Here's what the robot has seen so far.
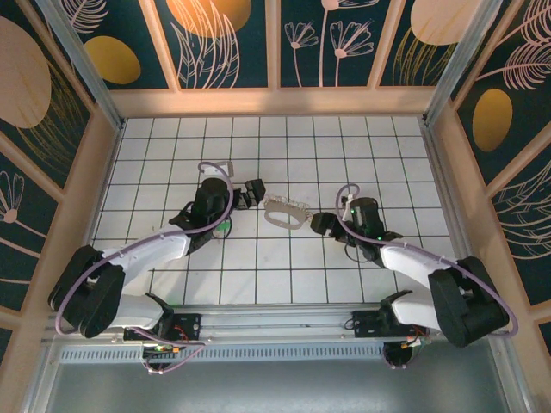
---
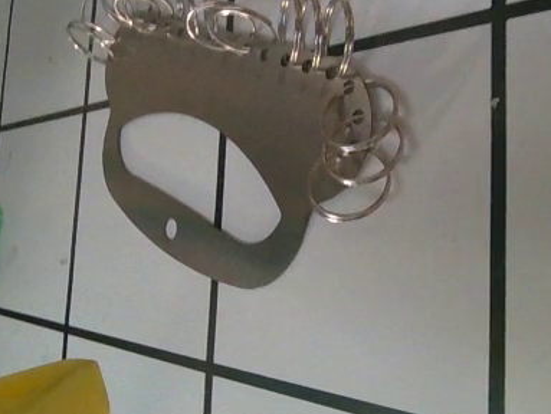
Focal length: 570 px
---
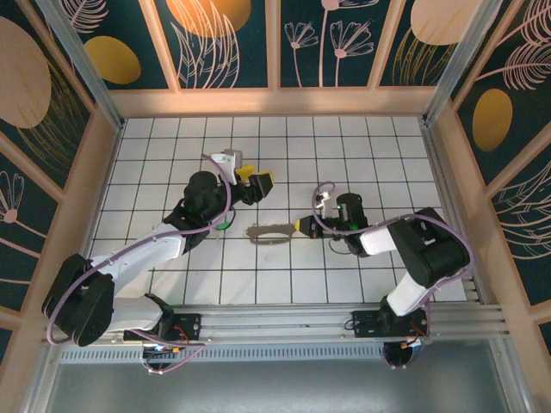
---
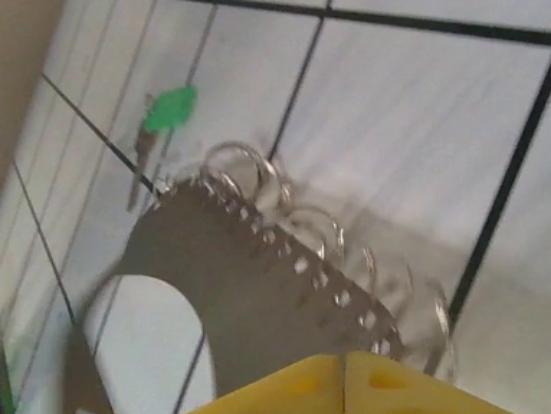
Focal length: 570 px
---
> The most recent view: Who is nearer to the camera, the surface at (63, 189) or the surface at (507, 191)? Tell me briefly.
The surface at (507, 191).
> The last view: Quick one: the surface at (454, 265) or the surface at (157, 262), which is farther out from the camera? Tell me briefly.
That would be the surface at (157, 262).
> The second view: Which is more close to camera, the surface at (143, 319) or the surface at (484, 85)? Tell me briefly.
That's the surface at (484, 85).
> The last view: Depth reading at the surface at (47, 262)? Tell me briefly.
Its depth is about 43.2 cm.
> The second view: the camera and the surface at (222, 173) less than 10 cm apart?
No
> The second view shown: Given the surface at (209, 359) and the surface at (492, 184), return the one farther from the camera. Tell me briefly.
The surface at (209, 359) is further away.
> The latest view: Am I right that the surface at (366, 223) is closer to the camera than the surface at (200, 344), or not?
Yes
